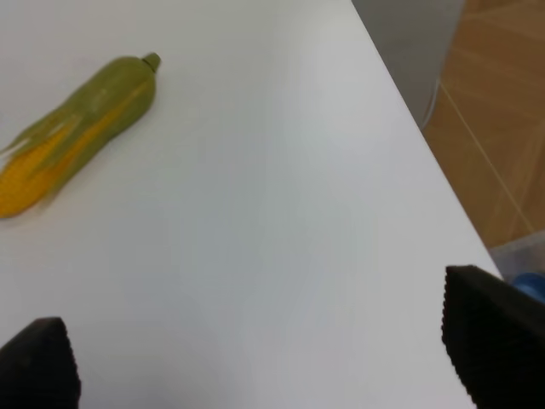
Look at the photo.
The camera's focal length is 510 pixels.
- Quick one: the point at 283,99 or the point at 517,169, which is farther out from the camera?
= point at 517,169
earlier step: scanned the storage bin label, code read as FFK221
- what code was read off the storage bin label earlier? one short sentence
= the storage bin label code was FFK221.
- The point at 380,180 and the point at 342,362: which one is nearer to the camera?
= point at 342,362
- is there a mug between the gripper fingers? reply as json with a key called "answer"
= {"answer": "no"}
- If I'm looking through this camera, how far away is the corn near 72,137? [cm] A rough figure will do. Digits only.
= 42
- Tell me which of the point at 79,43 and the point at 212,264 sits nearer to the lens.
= point at 212,264
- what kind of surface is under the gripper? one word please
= table
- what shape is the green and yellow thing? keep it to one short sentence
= it's long and rounded, like a tapered cylinder.
